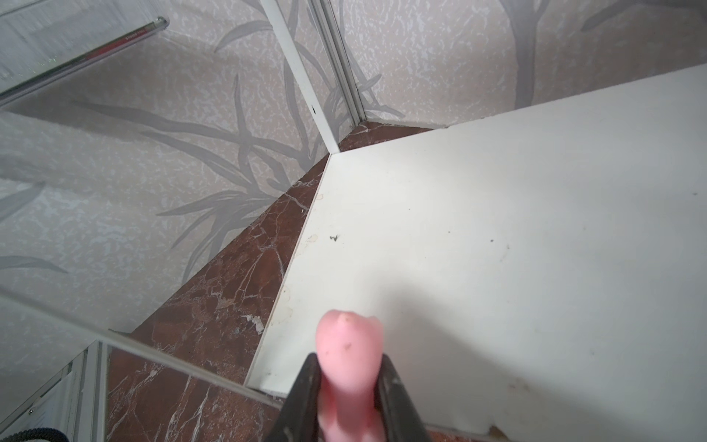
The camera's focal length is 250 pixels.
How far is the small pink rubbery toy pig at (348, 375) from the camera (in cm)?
8.2
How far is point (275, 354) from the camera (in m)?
0.138
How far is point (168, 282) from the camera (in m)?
0.538
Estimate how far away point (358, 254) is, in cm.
16.1
